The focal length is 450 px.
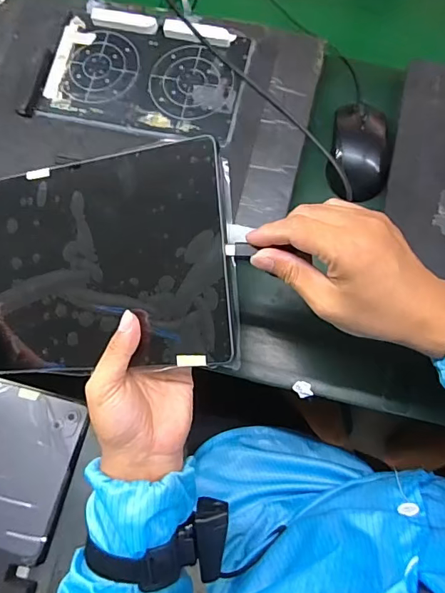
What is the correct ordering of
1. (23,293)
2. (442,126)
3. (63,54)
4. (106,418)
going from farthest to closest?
1. (63,54)
2. (442,126)
3. (23,293)
4. (106,418)

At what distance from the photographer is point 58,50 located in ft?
1.73

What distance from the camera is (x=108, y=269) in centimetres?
37.3

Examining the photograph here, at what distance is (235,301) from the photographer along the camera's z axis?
33.3 centimetres

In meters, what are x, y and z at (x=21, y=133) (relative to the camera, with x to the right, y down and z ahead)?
(-0.205, -0.168, 0.511)

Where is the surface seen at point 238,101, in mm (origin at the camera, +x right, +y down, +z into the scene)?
(20, -203, 485)

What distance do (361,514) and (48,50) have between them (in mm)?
575

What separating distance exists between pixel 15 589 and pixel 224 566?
0.736 ft

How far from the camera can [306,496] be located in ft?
1.74

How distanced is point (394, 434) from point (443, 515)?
65.2 cm

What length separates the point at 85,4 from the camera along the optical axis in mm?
536

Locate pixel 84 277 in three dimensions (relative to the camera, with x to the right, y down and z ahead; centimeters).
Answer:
(-10.8, -1.4, 38.0)

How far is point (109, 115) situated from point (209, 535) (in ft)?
1.41

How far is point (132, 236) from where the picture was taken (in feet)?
1.18

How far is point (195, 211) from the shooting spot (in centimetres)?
33.9

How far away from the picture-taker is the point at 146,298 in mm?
358

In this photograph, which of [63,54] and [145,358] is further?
[63,54]

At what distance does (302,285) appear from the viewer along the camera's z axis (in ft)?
1.02

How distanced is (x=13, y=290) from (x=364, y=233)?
29.7cm

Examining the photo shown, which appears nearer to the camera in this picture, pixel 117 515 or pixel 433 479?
pixel 117 515

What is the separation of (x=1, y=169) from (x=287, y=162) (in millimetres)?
291

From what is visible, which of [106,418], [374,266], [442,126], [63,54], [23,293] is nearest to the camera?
[374,266]

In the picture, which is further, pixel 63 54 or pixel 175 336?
pixel 63 54
